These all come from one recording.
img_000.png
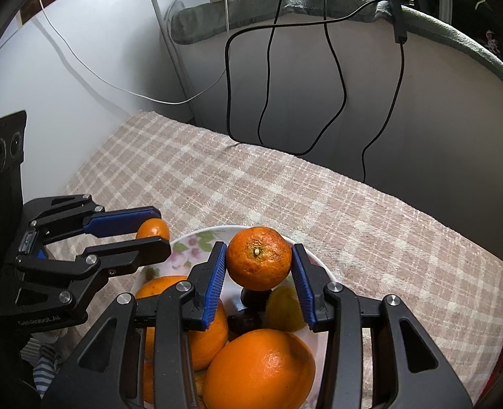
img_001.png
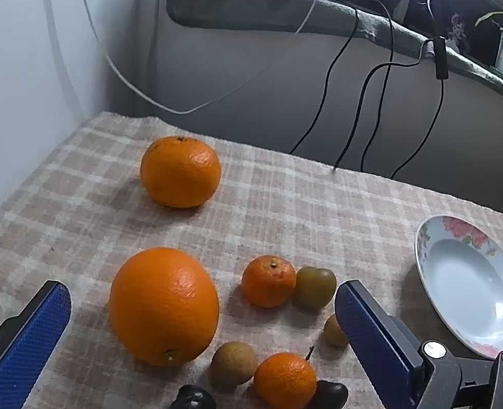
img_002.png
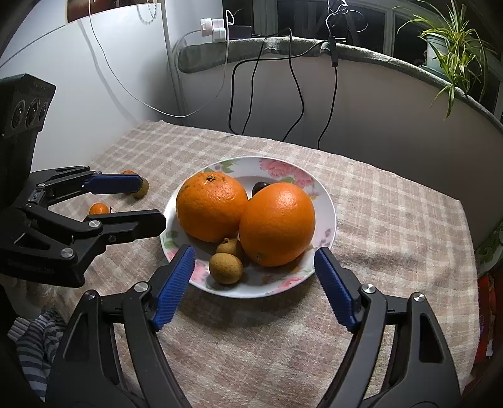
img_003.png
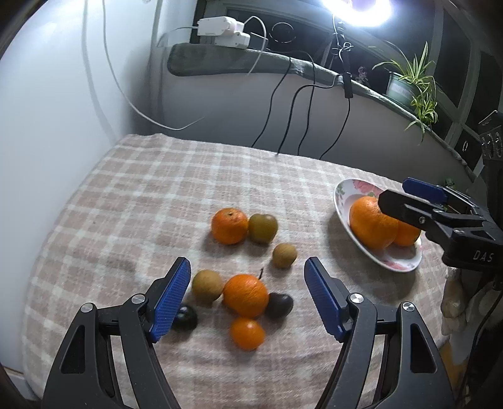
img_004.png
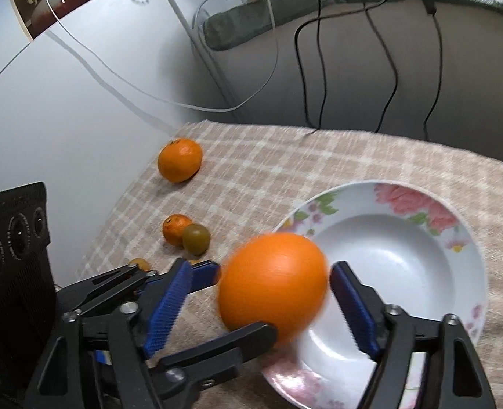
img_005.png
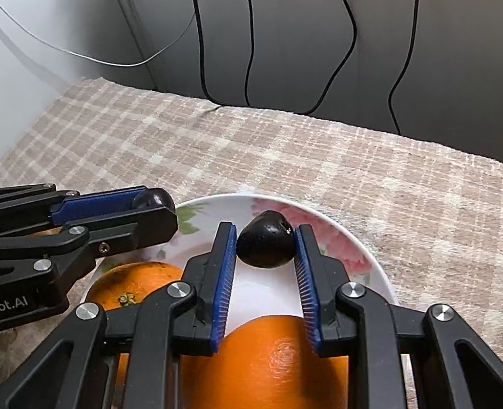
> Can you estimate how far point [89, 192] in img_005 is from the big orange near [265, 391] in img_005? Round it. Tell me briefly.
That's roughly 25 cm.
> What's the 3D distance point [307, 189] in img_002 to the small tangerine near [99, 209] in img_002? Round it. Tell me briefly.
28 cm
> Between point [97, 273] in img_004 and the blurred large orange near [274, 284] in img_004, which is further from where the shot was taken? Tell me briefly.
That would be point [97, 273] in img_004.
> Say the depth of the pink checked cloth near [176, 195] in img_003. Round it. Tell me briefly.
Estimated at 24 cm.
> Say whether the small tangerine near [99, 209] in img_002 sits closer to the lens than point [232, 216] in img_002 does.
No
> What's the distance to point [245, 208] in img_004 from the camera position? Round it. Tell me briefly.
It's 25 cm away.
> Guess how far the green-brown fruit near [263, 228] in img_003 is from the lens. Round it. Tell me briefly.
About 20 cm from the camera.
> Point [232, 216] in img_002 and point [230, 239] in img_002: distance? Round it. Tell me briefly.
Roughly 2 cm.
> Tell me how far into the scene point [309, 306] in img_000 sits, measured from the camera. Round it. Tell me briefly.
The depth is 7 cm.
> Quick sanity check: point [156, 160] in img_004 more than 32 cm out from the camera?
Yes
